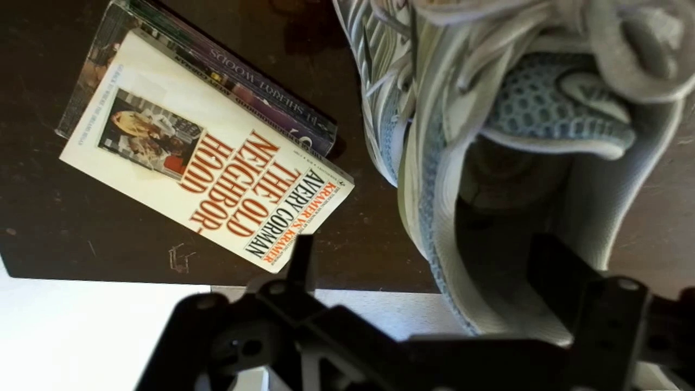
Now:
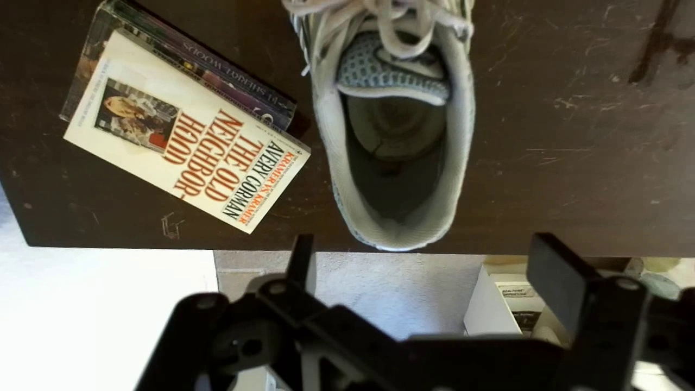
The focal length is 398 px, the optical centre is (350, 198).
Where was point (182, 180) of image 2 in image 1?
[201, 211]
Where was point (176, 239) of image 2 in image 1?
[185, 273]
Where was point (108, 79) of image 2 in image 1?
[119, 90]
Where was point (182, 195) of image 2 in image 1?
[199, 229]
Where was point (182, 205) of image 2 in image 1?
[196, 238]
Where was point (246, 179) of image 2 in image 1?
[277, 212]
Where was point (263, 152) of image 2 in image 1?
[299, 182]
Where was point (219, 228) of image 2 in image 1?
[235, 262]
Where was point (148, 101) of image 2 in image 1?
[166, 118]
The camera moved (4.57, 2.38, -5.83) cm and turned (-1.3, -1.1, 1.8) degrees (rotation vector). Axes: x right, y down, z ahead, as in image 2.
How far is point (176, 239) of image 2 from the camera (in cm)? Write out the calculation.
Same point in image 1: (185, 273)
Lens distortion: small
With the camera's turn undone = (185, 273) rotated by (1.3, 1.1, -1.8) degrees = (197, 268)
Parallax in y = 268 - 239 = 29 px
Pixels from centre = 268 - 198 = 70 px
Depth = (focal length * move down - pixels from centre * move ahead) / parallax = (398 * 2.38 - 70 * (-5.83)) / 29 = (947.24 - (-408.1)) / 29 = 1355.34 / 29 = 46.7 cm
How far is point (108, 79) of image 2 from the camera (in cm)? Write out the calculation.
Same point in image 1: (119, 90)
Lens distortion: small
With the camera's turn undone = (119, 90) rotated by (1.3, 1.1, -1.8) degrees = (124, 89)
Parallax in x = 124 - 108 = 16 px
Pixels from centre = 124 - 350 = -226 px
Depth = (focal length * move right - pixels from centre * move ahead) / parallax = (398 * 4.57 - (-226) * (-5.83)) / 16 = (1818.86 - 1317.58) / 16 = 501.28 / 16 = 31.3 cm
